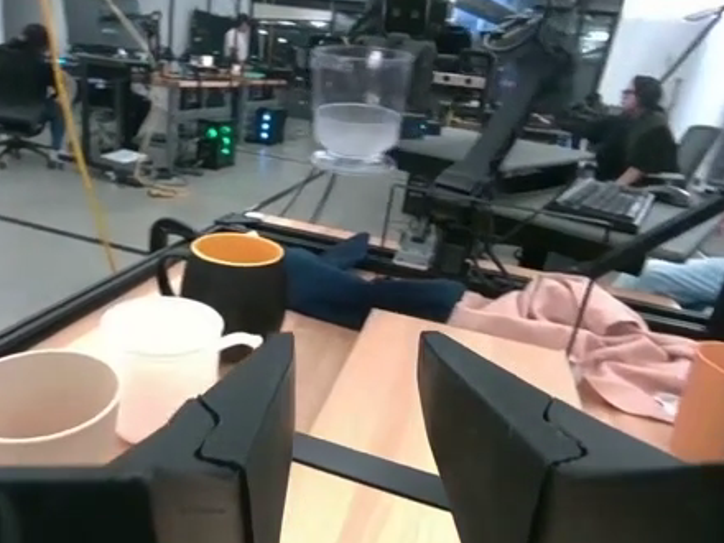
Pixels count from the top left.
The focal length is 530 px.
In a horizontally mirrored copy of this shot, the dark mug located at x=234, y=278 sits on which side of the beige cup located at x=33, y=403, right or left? left
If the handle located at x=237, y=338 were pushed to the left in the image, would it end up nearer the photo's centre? no
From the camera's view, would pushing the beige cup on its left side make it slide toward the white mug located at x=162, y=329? yes
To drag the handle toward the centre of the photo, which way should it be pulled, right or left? right
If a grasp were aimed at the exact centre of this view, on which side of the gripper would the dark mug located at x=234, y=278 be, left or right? left
